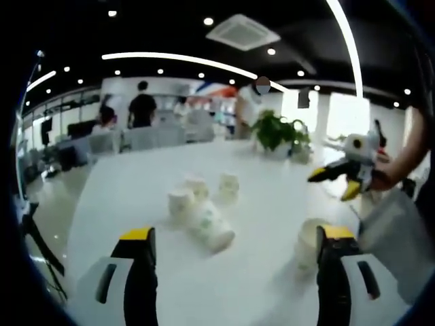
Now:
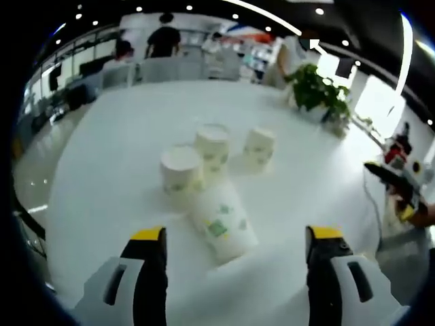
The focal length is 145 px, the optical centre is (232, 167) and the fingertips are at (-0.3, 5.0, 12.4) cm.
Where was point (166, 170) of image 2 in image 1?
[172, 197]
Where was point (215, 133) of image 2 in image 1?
[196, 178]
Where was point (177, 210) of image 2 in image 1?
[180, 227]
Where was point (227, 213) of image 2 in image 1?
[210, 214]
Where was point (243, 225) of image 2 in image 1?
[221, 221]
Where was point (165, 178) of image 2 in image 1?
[171, 202]
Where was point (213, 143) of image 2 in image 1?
[197, 183]
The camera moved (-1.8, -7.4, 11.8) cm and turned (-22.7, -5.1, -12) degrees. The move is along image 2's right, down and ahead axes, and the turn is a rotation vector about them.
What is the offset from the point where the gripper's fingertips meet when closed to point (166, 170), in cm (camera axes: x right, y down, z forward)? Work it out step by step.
Match in image 1: (172, 197)
Lens distortion: too large to triangulate
Depth by eye ≈ 15.2 cm
Right of the camera ≈ -7.4 cm
Down from the camera ≈ 0.3 cm
From the fingertips = (right, down, depth) - fingertips = (-7.4, 0.3, 15.2) - (-0.3, 5.0, 12.4) = (-7.1, -4.7, 2.8) cm
Is that point where the fingertips would close? no
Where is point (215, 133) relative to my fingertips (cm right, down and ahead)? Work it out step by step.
Match in image 1: (196, 178)
Lens distortion: small
Without the rotation = (196, 178) rotated by (22.7, 5.1, 12) degrees = (212, 113)
Disparity in y = 113 - 133 = -20 px
Pixels from centre = 113 - 167 = -54 px
Depth = (focal length · move down - pixels from centre · move ahead) / disparity = (145 · (-7.4) - (-54) · 11.8) / (-20) = (-1073 - (-637.2)) / (-20) = -435.8 / (-20) = 21.8 cm
Right of the camera ≈ -2.7 cm
Down from the camera ≈ -5.1 cm
From the fingertips = (right, down, depth) - fingertips = (-2.7, -5.1, 21.8) - (-0.3, 5.0, 12.4) = (-2.4, -10.1, 9.4) cm
Is that point where the fingertips would close? no
